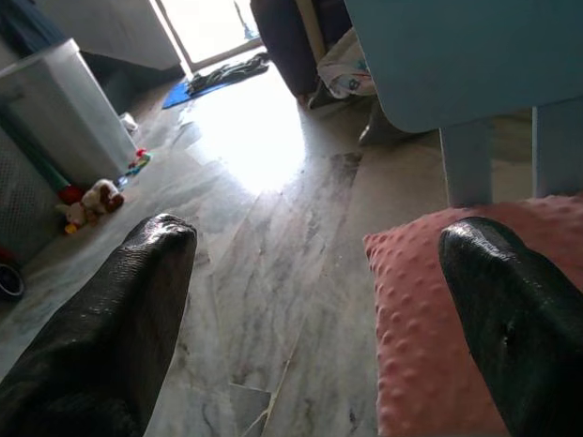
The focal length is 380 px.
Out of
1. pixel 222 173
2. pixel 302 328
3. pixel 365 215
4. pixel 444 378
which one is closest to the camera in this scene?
pixel 444 378

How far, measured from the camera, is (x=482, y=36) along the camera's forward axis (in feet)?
1.146

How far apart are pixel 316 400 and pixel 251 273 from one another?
0.383 meters

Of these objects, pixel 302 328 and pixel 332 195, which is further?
pixel 332 195

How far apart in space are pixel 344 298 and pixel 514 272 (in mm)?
819

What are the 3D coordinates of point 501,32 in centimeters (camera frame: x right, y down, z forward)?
(19.4, -17.2, 34.5)

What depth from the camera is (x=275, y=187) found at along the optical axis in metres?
1.265

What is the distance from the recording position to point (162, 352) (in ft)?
0.259

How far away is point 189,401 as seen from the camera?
2.713 feet

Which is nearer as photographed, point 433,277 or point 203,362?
point 433,277

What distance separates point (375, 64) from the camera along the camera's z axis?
14.91 inches

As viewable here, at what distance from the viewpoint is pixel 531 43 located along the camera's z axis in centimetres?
34.6

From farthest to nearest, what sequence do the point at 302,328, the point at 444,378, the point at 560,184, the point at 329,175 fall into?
1. the point at 329,175
2. the point at 302,328
3. the point at 560,184
4. the point at 444,378

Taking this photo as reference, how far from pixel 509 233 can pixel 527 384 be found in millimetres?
31

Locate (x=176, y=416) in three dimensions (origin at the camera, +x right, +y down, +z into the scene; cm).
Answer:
(-24.6, 42.7, 81.2)

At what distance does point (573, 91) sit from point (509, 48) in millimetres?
78

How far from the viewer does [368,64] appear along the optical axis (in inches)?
15.00

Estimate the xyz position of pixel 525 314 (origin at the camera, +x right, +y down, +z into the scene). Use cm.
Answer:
(4.1, 1.7, 6.7)

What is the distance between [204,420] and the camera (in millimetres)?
788

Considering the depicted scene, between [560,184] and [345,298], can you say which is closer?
[560,184]

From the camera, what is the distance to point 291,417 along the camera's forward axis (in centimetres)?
73.7

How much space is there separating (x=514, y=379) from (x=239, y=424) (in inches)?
31.63

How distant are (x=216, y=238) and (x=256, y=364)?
0.455 m
